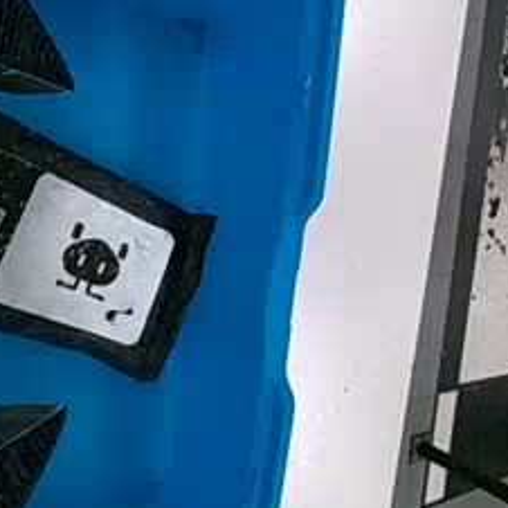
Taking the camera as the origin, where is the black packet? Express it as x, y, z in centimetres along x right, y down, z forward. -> (-9.2, -1.1, 18.5)
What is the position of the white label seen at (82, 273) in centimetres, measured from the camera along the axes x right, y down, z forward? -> (-6.8, 0.2, 20.3)
